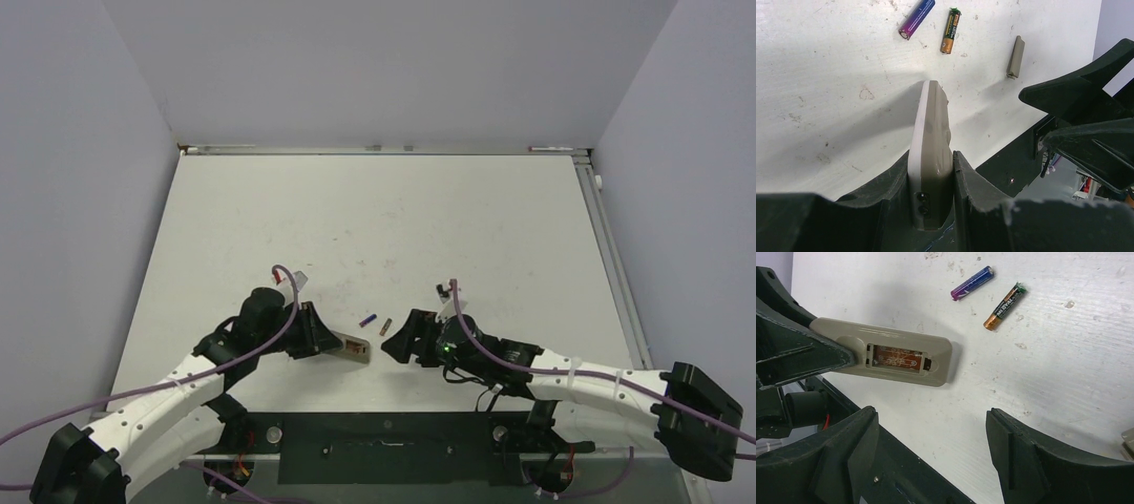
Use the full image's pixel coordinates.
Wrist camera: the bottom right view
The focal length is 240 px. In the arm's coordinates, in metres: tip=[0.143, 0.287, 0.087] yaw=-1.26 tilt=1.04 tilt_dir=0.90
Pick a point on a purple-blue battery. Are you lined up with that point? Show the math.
Purple-blue battery: at (973, 283)
Spot straight below the gripper: (997, 398)
Error right in the picture ~ -0.022 m
Error up in the picture ~ 0.103 m
Picture right, in the arm's axes = (cos(yaw), sin(yaw)) = (cos(-1.26), sin(-1.26)) = (0.306, -0.952)
Picture up, in the arm's axes = (-sin(yaw), cos(yaw)) = (0.952, 0.306)
Move = error right * picture right + error up * picture up = -0.022 * (0.306, -0.952) + 0.103 * (0.952, 0.306) = (0.091, 0.052) m
Target = tip + move = (0.143, 0.287) + (0.091, 0.052) = (0.234, 0.339) m
Distance to move = sqrt(0.091**2 + 0.052**2) = 0.105 m
Lined up (within 0.02 m)? 0.105 >= 0.02, so no
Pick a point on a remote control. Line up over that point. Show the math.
Remote control: at (892, 358)
Spot straight below the gripper: (997, 398)
Error right in the picture ~ -0.080 m
Error up in the picture ~ 0.035 m
Picture right, in the arm's axes = (cos(yaw), sin(yaw)) = (cos(-1.26), sin(-1.26)) = (0.306, -0.952)
Picture up, in the arm's axes = (-sin(yaw), cos(yaw)) = (0.952, 0.306)
Move = error right * picture right + error up * picture up = -0.080 * (0.306, -0.952) + 0.035 * (0.952, 0.306) = (0.009, 0.087) m
Target = tip + move = (0.143, 0.287) + (0.009, 0.087) = (0.152, 0.374) m
Distance to move = sqrt(0.009**2 + 0.087**2) = 0.087 m
Lined up to begin with (within 0.02 m)? 0.087 >= 0.02, so no
